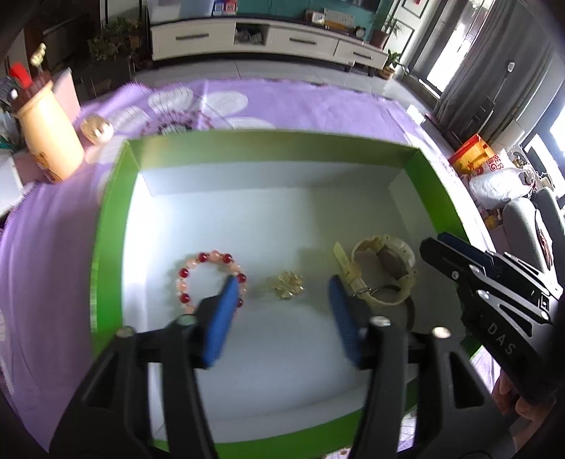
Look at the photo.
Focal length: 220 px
- To protect a centred gripper from the cream wristwatch, on which side should a bumper pad go, left or right?
- right
- Imagine wiping the image blank with a sideways stroke beginning at the left border. Does the cream wristwatch vanish ahead of the centre point?
- no
